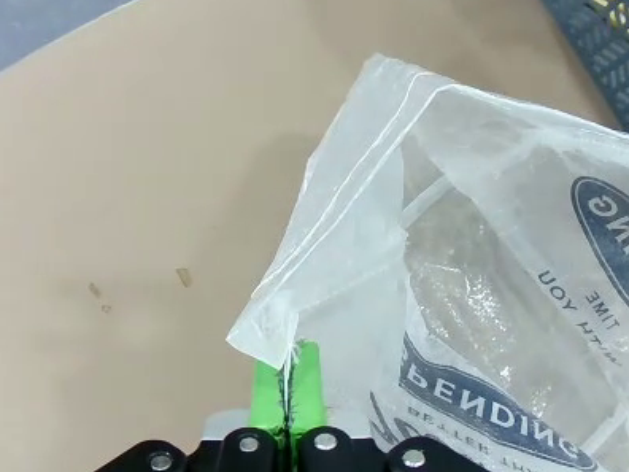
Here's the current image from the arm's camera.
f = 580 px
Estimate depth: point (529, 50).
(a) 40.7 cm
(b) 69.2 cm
a
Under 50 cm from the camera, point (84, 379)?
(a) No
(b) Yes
b
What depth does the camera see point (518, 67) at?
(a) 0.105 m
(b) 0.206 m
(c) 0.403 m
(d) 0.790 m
c
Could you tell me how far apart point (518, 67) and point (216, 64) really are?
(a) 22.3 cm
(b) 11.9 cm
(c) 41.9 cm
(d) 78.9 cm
a
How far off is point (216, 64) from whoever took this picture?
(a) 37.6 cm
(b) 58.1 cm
a
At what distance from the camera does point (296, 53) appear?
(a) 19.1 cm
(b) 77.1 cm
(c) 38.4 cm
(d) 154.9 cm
c
